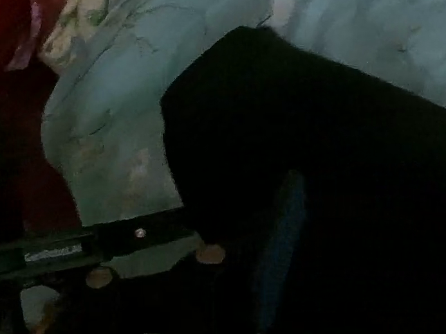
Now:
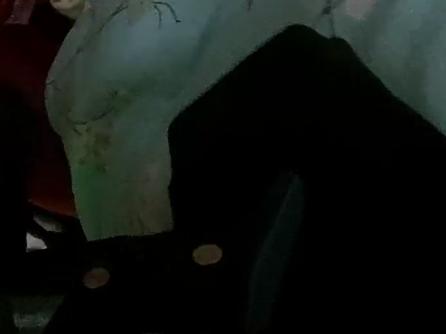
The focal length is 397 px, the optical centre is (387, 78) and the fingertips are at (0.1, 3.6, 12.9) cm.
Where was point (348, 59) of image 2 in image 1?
[275, 39]
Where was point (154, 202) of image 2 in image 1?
[147, 195]
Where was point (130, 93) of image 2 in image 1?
[119, 111]
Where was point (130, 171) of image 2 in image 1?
[124, 173]
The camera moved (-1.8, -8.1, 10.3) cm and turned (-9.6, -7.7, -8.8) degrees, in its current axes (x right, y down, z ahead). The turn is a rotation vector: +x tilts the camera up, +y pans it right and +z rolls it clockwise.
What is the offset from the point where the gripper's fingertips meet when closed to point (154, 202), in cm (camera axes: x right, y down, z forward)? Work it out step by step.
In image 1: (147, 195)
Lens distortion: too large to triangulate
Depth ≈ 22.4 cm
Right of the camera ≈ -15.7 cm
Down from the camera ≈ 8.3 cm
Offset = (right, down, depth) − fingertips = (-15.7, 8.3, 22.4) − (0.1, 3.6, 12.9) = (-15.8, 4.7, 9.5) cm
Between the fingers? no
